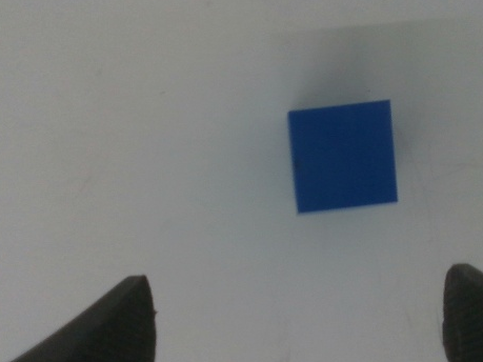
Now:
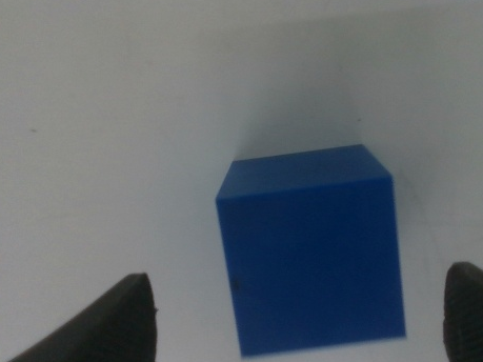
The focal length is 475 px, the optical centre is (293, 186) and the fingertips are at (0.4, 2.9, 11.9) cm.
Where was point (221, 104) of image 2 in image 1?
[282, 78]
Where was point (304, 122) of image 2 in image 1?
[334, 90]
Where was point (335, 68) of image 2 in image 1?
[354, 58]
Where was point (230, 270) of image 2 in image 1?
[293, 155]
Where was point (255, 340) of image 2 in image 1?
[307, 199]
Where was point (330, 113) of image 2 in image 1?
[351, 85]
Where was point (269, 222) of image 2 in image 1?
[318, 125]
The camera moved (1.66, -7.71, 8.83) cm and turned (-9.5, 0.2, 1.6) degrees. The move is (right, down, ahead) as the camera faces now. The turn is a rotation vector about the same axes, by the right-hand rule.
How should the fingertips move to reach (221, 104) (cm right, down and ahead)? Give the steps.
Same point in image 1: (282, 78)
Lens distortion: small
Corrected for the turn = (282, 78) rotated by (9.5, -0.2, -1.6) degrees = (275, -9)
Disparity in y = -9 - 104 = -113 px
Pixels from centre = -9 - 186 = -195 px
Depth = (focal length * move down - pixels from centre * move ahead) / disparity = (475 * (-7.71) - (-195) * 8.83) / (-113) = (-3662.25 - (-1721.85)) / (-113) = -1940.4 / (-113) = 17.2 cm
Right of the camera = (x - centre x) * depth / focal length = (221 - 293) * 17.2 / 475 = -2.6 cm
Down from the camera = (y - centre y) * depth / focal length = (104 - 186) * 17.2 / 475 = -3.0 cm
From the fingertips = (right, down, depth) - fingertips = (-2.6, -3.0, 17.2) - (0.4, 2.9, 11.9) = (-3.0, -5.9, 5.3) cm
Is that point where the fingertips would close? no
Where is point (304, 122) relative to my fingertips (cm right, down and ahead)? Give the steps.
Same point in image 1: (334, 90)
Lens distortion: small
Corrected for the turn = (334, 90) rotated by (9.5, -0.2, -1.6) degrees = (330, 3)
Disparity in y = 3 - 122 = -119 px
Pixels from centre = 3 - 186 = -183 px
Depth = (focal length * move down - pixels from centre * move ahead) / disparity = (475 * (-7.71) - (-183) * 8.83) / (-119) = (-3662.25 - (-1615.89)) / (-119) = -2046.36 / (-119) = 17.2 cm
Right of the camera = (x - centre x) * depth / focal length = (304 - 293) * 17.2 / 475 = 0.4 cm
Down from the camera = (y - centre y) * depth / focal length = (122 - 186) * 17.2 / 475 = -2.3 cm
From the fingertips = (right, down, depth) - fingertips = (0.4, -2.3, 17.2) - (0.4, 2.9, 11.9) = (0.0, -5.2, 5.3) cm
Is that point where the fingertips would close? no
